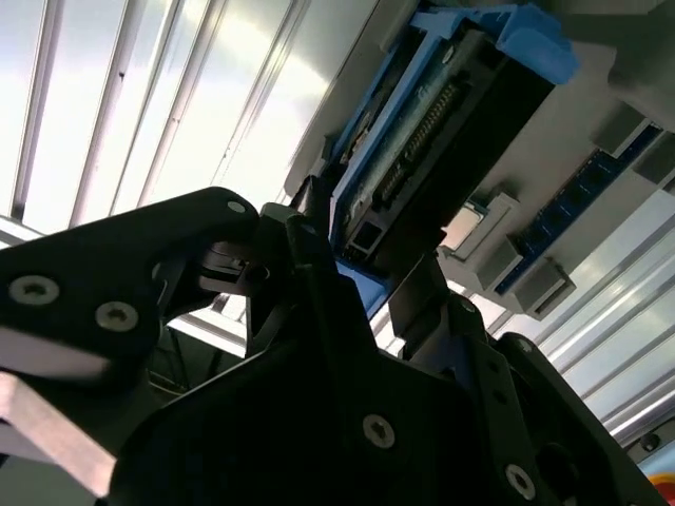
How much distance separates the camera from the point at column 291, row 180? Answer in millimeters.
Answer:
273
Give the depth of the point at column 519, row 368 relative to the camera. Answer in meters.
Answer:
0.108
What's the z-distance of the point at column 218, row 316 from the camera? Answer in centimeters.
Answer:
34.5
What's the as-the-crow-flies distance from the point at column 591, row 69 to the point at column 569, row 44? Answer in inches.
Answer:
6.9
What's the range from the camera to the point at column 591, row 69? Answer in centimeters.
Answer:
22.9
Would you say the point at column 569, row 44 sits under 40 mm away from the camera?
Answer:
nope
